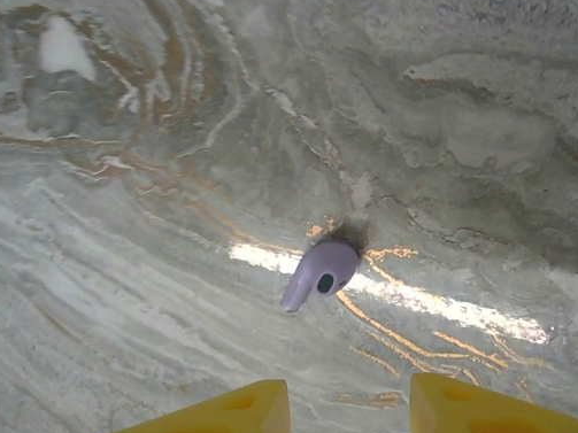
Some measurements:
* **side offset the small glossy lilac earbud:** 6 mm to the left
* **end effector to the small glossy lilac earbud axial:** 34 mm
